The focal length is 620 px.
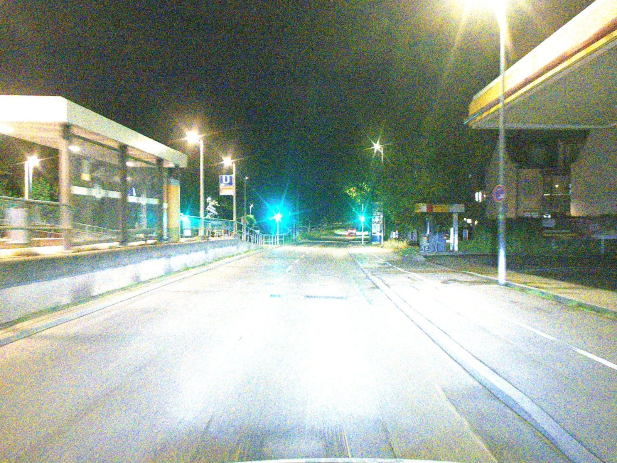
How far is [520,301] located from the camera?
1239cm

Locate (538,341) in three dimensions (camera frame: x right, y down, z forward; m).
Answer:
(2.98, 1.36, 8.01)

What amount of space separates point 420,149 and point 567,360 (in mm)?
27885

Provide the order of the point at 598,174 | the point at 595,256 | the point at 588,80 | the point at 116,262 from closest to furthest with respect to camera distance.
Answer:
the point at 116,262, the point at 588,80, the point at 595,256, the point at 598,174

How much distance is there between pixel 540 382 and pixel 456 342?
7.66 ft

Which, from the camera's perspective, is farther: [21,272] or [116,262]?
[116,262]

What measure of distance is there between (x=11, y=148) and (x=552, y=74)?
3711 centimetres

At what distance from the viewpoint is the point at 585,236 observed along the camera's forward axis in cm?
3080

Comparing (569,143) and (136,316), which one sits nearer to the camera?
(136,316)

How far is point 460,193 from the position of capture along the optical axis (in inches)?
1399

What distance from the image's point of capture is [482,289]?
14.6 meters

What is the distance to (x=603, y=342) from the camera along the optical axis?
788cm

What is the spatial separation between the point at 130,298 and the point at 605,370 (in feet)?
32.5

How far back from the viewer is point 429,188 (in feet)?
110

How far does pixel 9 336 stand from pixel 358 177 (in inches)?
2816

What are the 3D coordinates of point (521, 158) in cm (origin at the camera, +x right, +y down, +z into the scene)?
(1967, -642, 5703)

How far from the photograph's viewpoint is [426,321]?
402 inches

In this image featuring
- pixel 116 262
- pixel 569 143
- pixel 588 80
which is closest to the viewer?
pixel 116 262

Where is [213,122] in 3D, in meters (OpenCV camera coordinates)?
(-11.08, -12.24, 73.23)

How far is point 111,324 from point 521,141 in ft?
183

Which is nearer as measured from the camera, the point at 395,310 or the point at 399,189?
the point at 395,310

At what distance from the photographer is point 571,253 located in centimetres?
3078

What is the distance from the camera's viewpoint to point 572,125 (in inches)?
874
